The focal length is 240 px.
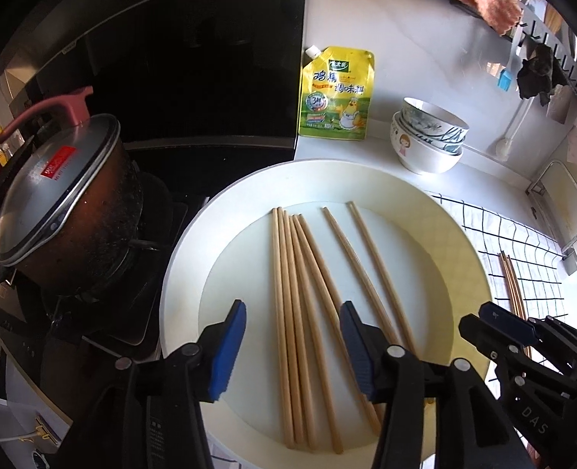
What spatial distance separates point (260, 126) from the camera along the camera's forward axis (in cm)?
36.2

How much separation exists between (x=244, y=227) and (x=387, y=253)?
15.7 centimetres

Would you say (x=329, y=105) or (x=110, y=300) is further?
(x=329, y=105)

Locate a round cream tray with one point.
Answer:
(458,235)

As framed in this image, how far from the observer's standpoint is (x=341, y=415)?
0.487 feet

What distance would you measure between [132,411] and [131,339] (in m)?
0.20

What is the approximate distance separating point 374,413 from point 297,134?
40.2 cm

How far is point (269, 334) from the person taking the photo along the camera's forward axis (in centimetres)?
19.0

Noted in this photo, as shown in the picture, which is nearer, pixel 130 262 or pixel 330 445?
pixel 330 445

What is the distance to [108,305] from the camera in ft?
0.59

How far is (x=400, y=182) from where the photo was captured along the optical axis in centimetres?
22.8

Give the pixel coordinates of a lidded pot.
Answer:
[64, 193]

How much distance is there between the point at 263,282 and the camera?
0.22m

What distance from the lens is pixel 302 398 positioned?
15.7 cm

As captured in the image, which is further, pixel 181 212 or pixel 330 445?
pixel 181 212

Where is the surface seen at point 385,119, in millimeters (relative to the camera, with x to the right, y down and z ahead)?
(184, -224, 385)

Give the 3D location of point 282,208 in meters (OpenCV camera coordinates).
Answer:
(-0.007, -0.029, 0.263)

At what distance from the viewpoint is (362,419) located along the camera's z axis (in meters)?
0.14

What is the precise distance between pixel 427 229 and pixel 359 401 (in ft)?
0.64
